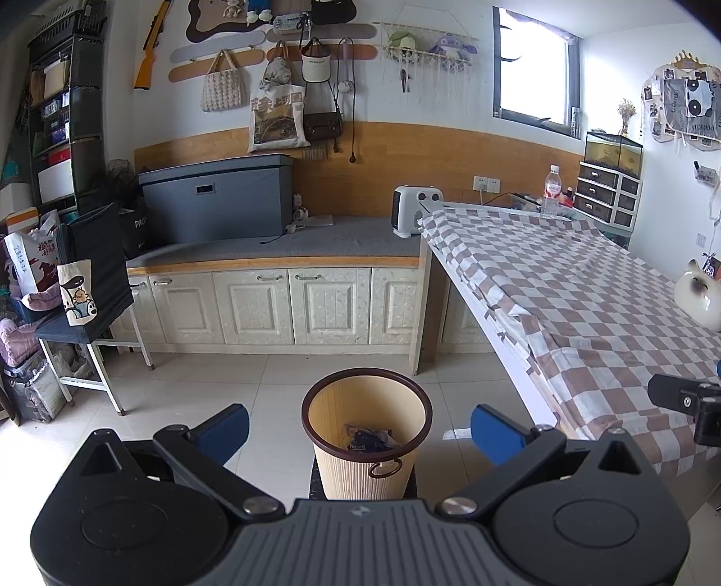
**How far does the camera sit from the spot at (196, 307)? (in cm) Number only.**
144.7

**Let me know the depth of the folding chair seen at (110, 263). (in cm) Number only.**
106.2

**Where along the depth axis is the beige ribbed trash bin seen at (367, 455), counting from the camera? (in cm) Number only.**
52.7

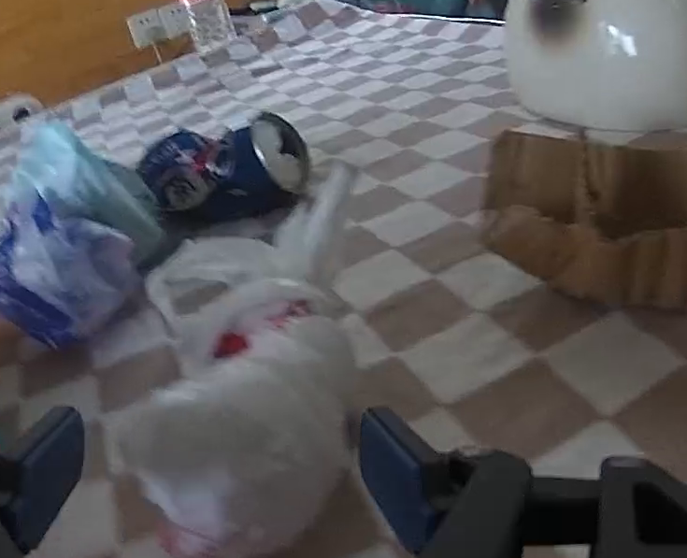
**How far does the camera sit from the spot at (321, 3)? (in cm) Number only.**
93.3

**Let me know the depth of the spot at (592, 279). (in cm) Number only.**
23.8

**Where along the depth axis is the spot at (17, 107), counting from the camera? (in cm) Number only.**
125.7

